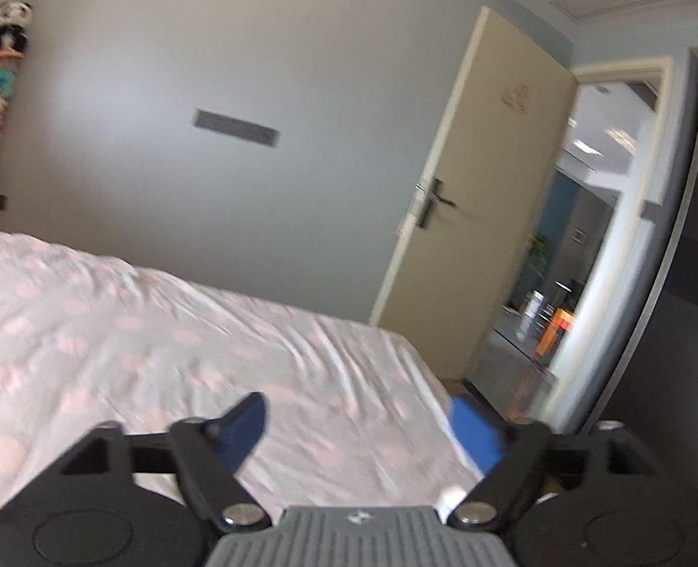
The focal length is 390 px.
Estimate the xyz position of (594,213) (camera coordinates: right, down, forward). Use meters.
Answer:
(3.324, -0.995, 4.606)

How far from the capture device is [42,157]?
156.3 centimetres

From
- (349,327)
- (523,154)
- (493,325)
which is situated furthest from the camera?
(493,325)

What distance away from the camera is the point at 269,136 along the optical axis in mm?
1823

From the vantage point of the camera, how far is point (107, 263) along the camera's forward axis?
3.524 ft

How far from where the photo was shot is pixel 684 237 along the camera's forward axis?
3.875ft

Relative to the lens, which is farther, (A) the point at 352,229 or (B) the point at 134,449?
(A) the point at 352,229

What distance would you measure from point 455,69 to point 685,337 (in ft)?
5.498

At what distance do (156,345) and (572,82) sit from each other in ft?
8.206

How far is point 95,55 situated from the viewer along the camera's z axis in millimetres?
1474

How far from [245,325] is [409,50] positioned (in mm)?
1619

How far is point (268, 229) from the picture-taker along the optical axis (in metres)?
1.929

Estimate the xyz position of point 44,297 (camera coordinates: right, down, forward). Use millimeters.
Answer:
(-731, 22, 744)

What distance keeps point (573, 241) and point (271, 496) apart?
5.346 meters

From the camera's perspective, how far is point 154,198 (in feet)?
5.825

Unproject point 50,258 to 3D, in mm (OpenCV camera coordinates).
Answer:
(-896, -90, 945)

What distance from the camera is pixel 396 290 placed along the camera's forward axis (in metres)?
1.979

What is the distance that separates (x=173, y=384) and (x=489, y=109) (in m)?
1.873

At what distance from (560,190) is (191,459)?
5.427 m

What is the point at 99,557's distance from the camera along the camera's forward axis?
3.8cm

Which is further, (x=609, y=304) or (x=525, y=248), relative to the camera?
(x=525, y=248)

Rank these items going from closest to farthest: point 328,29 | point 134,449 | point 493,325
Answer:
point 134,449 → point 328,29 → point 493,325

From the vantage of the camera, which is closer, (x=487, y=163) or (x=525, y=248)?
(x=487, y=163)
